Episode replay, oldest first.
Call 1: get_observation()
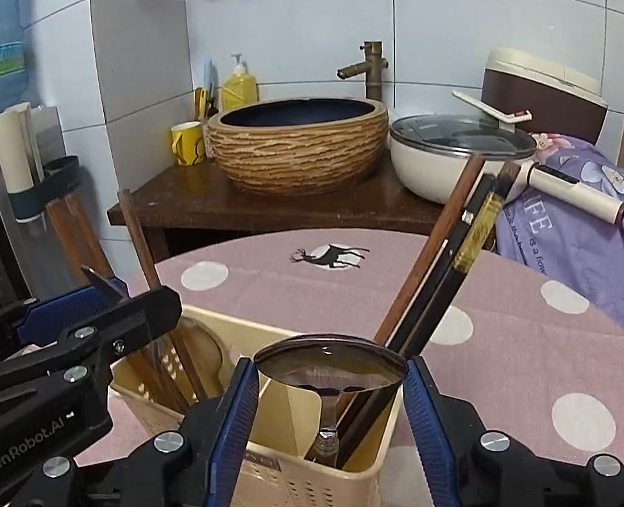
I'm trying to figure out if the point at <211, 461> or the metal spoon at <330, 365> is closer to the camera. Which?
The point at <211, 461>.
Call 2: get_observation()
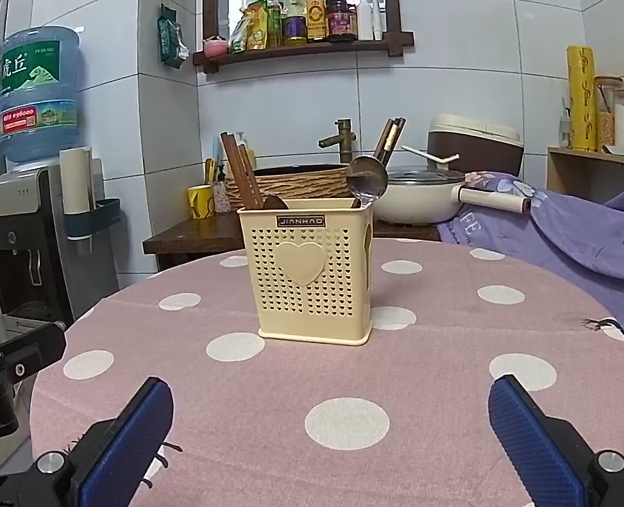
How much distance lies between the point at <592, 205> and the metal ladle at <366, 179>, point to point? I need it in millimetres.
727 millimeters.
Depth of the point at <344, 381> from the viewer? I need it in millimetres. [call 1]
114 millimeters.
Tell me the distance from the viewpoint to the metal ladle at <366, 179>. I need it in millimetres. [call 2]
403 millimeters.
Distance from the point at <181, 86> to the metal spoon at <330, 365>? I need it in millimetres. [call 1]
1116 millimeters.
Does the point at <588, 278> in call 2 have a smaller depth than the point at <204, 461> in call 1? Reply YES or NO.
NO.
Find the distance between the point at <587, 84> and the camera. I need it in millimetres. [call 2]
967 millimeters.
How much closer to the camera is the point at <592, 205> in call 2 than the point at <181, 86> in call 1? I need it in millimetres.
247 millimeters.
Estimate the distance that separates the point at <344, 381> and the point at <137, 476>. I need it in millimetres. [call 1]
68 millimeters.
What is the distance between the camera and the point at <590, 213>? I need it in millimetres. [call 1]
534 millimeters.
